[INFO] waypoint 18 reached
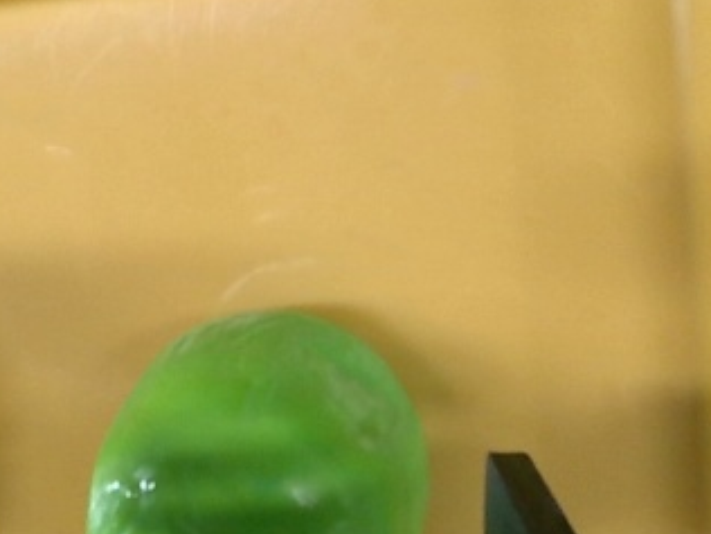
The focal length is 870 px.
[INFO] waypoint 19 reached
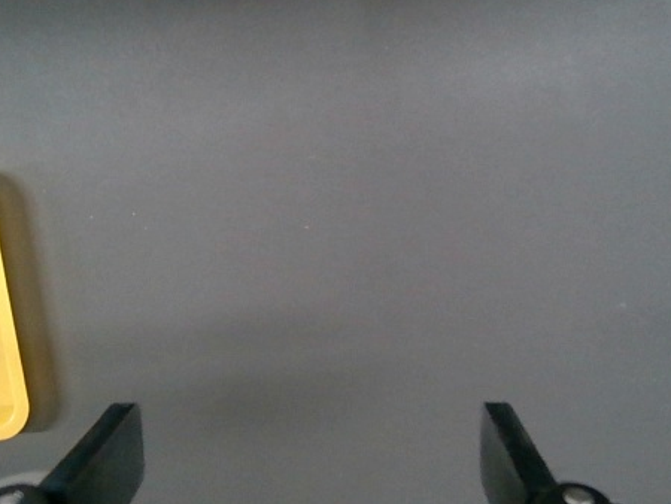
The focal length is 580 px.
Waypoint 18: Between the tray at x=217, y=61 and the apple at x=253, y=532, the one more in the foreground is the apple.
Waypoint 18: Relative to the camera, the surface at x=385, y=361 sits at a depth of 0.227 m.
